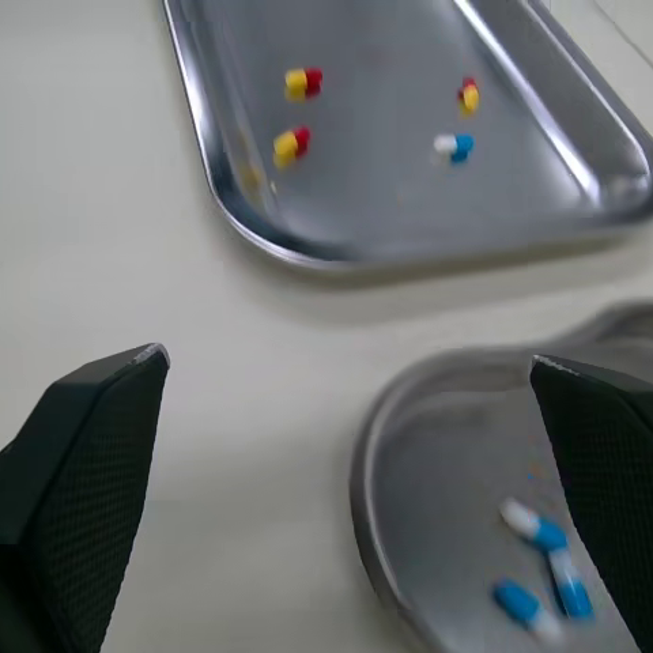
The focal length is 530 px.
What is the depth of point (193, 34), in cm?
24.5
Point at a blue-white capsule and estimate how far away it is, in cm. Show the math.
Position in the image: (547, 536)
Opposite edges: (501, 509), (565, 547)
Size in pixels = √((565 − 501)² + (547 − 509)²) = 74 px
Real size ≈ 2.2 cm
Distance from the camera = focal length × real size ÷ size in pixels = 530 × 2.2 ÷ 74 = 15.8 cm
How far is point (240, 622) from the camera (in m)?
0.132
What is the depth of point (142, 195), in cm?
20.8
